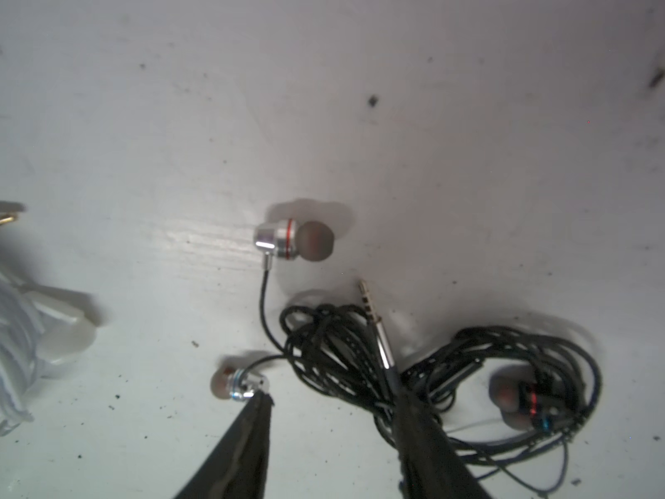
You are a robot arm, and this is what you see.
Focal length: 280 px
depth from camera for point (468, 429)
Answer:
Approx. 135 millimetres
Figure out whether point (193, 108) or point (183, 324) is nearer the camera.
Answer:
Point (193, 108)
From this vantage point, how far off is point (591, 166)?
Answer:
Approx. 80 millimetres
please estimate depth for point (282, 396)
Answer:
Approx. 127 millimetres
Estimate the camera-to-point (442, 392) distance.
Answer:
Approx. 110 millimetres
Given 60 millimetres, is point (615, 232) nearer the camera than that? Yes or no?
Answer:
No
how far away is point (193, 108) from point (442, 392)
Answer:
Approx. 124 millimetres
